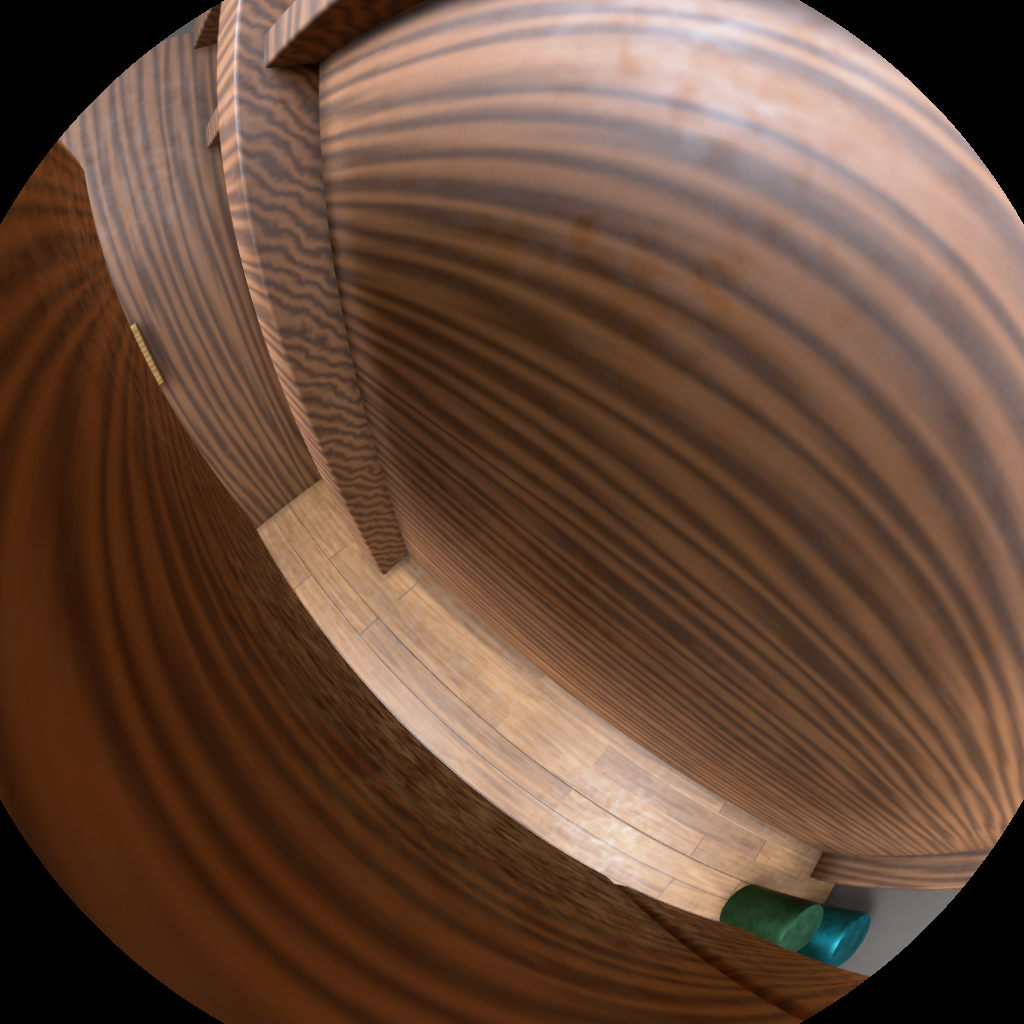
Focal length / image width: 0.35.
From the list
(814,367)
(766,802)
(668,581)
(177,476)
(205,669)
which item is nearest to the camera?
(205,669)

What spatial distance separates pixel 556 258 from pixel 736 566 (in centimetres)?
46.9

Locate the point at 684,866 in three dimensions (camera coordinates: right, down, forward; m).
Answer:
(0.808, 1.660, 0.908)

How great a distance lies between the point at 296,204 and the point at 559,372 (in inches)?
27.28

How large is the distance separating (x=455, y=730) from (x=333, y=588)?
0.922 m

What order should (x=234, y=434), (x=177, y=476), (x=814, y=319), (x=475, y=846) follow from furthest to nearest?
1. (x=234, y=434)
2. (x=177, y=476)
3. (x=475, y=846)
4. (x=814, y=319)

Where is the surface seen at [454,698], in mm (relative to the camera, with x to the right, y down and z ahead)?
(-252, 818, 1392)

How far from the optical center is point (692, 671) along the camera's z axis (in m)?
0.665

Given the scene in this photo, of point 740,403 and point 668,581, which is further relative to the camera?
point 668,581

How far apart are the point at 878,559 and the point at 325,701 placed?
66.8cm

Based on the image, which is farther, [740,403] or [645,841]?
[645,841]

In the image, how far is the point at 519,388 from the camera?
20.53 inches

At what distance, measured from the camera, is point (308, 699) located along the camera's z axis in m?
0.282

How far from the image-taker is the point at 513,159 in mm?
264

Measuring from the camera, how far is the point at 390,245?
479 millimetres

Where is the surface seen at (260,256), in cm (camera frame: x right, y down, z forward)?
(-52.8, -53.6, 46.9)

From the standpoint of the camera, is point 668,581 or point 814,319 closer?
point 814,319

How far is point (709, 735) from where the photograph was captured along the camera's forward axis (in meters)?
0.797

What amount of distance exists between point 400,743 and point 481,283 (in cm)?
69.8

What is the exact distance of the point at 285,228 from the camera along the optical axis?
1.531 ft

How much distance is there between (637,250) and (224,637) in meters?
0.515

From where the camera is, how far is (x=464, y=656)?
1.508m

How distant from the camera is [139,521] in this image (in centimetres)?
16.2
